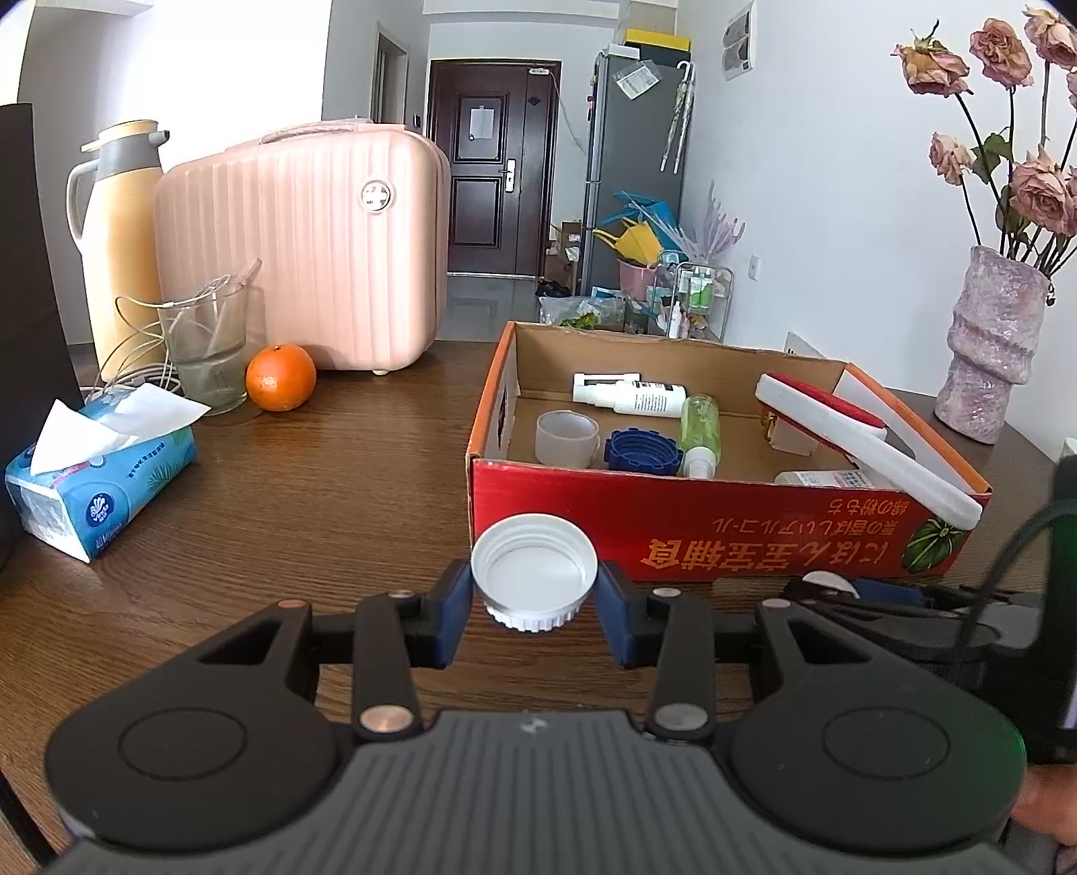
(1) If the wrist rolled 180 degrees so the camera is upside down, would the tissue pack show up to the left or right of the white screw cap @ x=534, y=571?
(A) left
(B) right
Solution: (B)
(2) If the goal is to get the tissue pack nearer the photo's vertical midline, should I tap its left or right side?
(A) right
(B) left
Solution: (B)
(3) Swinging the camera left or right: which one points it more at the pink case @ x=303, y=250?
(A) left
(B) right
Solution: (A)
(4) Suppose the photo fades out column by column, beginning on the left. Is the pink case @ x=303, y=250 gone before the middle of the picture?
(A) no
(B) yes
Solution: (B)
